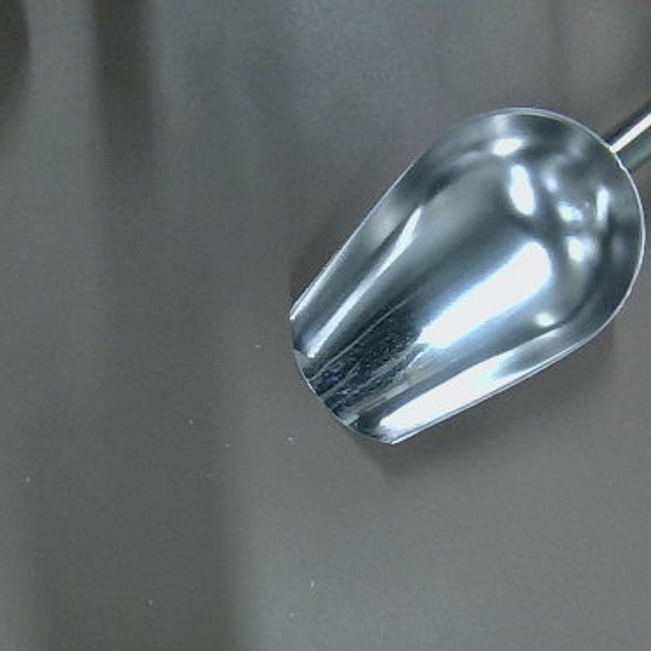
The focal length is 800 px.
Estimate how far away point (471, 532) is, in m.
0.34
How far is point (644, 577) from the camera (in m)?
0.34
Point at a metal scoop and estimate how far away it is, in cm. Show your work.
Position in the image: (493, 261)
Endpoints: (488, 114), (639, 265)
Size in pixels = √((639 - 488)² + (265 - 114)²) = 214 px
True size ≈ 8.1 cm
Depth = focal length · true size / size in pixels = 800 · 8.1 / 214 = 30.3 cm
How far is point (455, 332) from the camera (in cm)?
32.2
